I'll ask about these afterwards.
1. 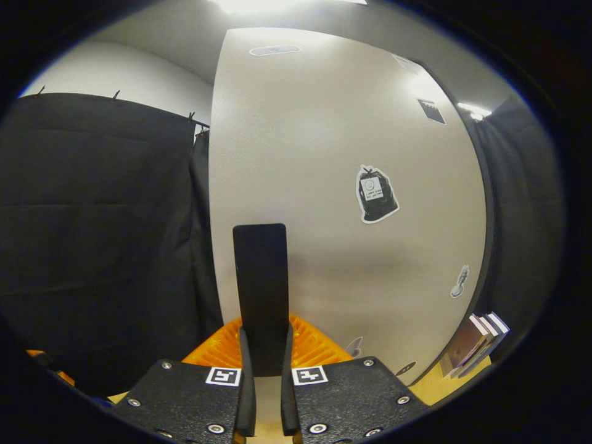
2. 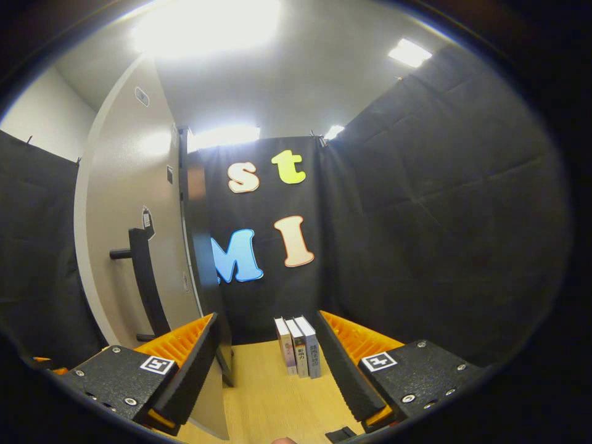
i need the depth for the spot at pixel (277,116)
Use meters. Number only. 2.188
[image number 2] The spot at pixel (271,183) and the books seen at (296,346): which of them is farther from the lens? spot at pixel (271,183)
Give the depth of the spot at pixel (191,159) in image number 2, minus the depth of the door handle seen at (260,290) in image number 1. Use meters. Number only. 0.355
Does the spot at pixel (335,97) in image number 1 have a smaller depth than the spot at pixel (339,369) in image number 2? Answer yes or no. No
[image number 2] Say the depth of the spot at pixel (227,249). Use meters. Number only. 0.934
